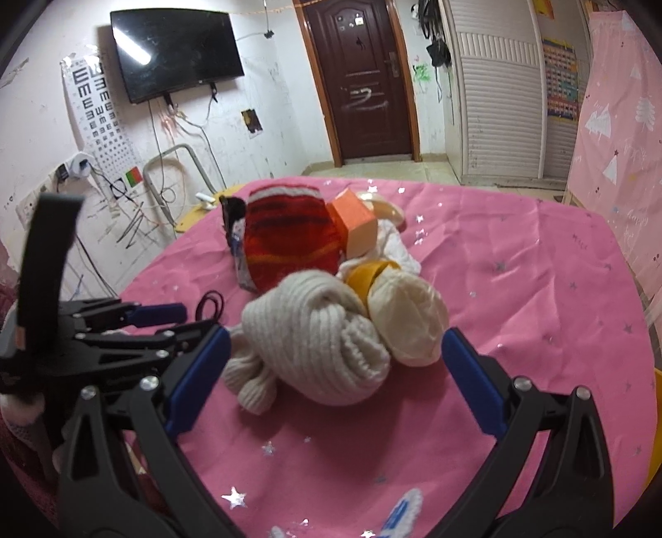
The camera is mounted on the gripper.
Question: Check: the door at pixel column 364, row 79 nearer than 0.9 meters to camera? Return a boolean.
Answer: false

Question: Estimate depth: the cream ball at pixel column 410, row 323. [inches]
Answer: approx. 4.5 inches

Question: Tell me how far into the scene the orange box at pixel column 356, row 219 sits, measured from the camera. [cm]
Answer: approx. 19.1 centimeters

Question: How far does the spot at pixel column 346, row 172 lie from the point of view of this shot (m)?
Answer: approx. 2.432 meters

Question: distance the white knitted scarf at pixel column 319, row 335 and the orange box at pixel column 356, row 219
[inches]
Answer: approx. 4.4 inches

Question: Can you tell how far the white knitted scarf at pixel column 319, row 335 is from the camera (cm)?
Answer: approx. 9.8 centimeters

